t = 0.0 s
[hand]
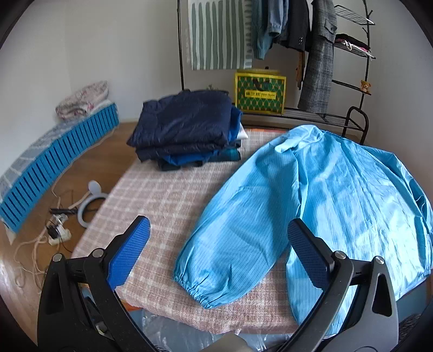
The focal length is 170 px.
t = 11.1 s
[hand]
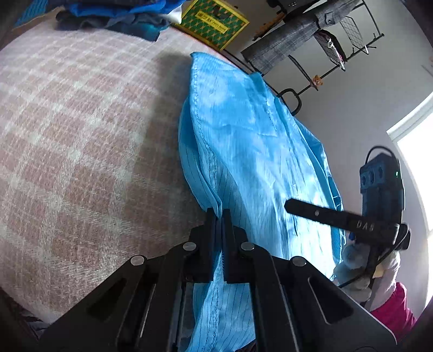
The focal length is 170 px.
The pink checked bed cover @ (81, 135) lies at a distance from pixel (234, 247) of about 146 millimeters.
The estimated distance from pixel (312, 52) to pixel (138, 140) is 1709 millimeters.
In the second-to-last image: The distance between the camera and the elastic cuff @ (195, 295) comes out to 205 millimeters.
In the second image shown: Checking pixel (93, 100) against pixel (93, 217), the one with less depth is pixel (93, 217).
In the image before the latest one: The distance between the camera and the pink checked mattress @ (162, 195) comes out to 427 millimeters.
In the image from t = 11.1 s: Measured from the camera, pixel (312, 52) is 1063 millimeters away.
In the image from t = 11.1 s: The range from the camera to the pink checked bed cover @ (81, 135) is 107 millimeters.
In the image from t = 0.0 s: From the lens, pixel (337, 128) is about 1265 millimeters away.
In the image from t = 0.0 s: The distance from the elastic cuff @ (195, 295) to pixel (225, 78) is 1278 millimeters.
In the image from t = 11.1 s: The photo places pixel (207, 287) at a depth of 106 millimeters.
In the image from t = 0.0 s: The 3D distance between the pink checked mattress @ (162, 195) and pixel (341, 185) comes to 494 millimeters.
